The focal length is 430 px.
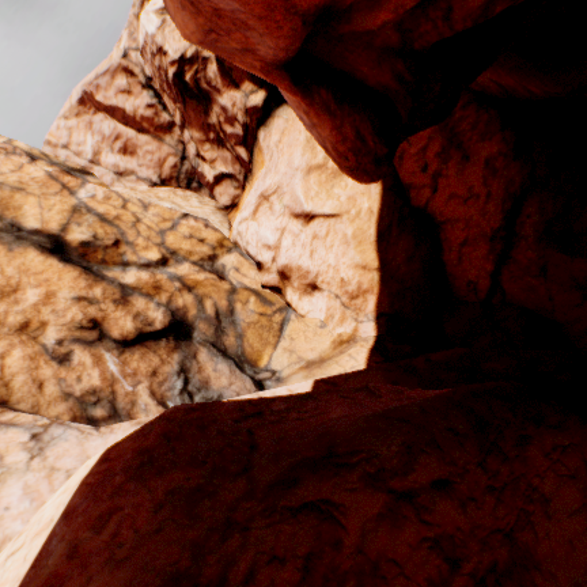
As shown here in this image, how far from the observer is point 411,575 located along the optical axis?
1.64 metres

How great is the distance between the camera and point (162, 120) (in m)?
30.7

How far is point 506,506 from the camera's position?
190cm

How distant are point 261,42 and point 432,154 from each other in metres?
11.3

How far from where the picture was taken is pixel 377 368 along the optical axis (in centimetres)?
669

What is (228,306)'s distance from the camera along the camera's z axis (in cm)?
1766

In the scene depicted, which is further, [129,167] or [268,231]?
[129,167]

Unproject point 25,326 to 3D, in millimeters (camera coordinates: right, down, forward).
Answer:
(-8424, 1078, 13277)

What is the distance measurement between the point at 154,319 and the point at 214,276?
131 inches

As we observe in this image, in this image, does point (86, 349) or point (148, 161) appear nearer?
point (86, 349)

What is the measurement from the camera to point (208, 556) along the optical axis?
141cm

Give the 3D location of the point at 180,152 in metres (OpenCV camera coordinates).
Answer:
(-8.20, -9.95, 31.74)

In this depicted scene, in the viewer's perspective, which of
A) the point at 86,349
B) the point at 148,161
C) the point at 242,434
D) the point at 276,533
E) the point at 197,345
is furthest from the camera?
the point at 148,161

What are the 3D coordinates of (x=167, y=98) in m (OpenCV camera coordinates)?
(-6.77, -10.31, 23.85)

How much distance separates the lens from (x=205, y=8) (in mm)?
4899

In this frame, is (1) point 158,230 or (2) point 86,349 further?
(1) point 158,230

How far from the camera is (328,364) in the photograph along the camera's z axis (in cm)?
1646

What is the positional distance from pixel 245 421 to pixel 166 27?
24.0 metres

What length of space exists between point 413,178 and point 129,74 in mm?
23335

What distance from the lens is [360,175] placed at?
9.05 m

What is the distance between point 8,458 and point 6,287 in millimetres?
7865

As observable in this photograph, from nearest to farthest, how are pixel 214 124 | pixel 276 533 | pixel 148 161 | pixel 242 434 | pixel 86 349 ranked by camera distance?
pixel 276 533 < pixel 242 434 < pixel 86 349 < pixel 214 124 < pixel 148 161

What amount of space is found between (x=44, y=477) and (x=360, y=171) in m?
8.25
